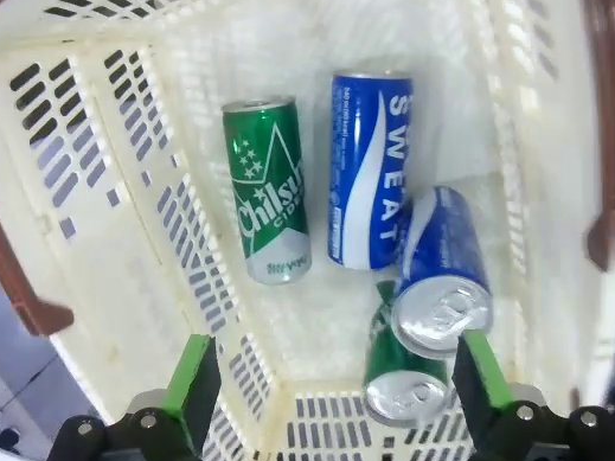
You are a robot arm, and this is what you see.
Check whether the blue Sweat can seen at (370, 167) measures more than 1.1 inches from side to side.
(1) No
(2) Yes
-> (2)
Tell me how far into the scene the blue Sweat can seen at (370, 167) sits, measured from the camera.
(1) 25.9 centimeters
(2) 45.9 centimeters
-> (1)
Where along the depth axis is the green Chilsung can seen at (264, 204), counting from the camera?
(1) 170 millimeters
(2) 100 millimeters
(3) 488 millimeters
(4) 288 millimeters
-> (4)
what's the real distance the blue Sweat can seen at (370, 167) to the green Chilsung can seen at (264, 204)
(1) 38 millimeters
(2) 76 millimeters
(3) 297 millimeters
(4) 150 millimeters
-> (2)
